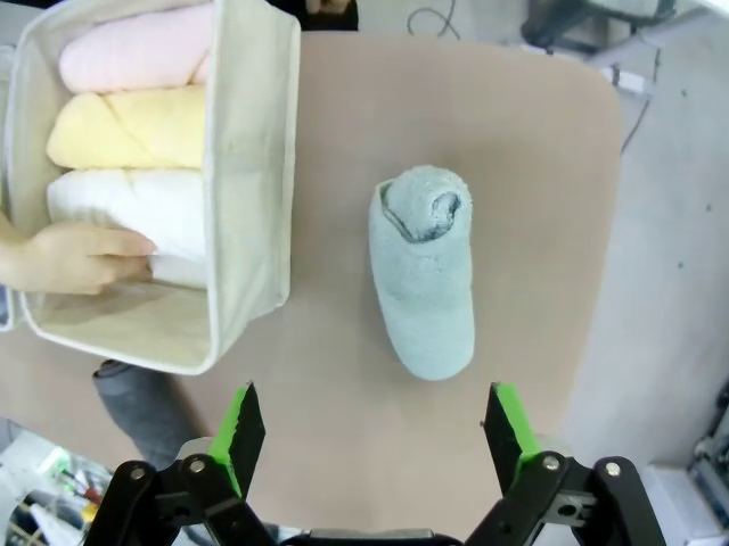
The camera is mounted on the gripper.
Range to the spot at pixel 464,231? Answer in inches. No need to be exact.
The camera is 6 in from the spot at pixel 464,231.

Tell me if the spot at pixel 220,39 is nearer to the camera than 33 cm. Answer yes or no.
yes

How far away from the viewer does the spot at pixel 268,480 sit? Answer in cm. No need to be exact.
Depth: 48 cm.

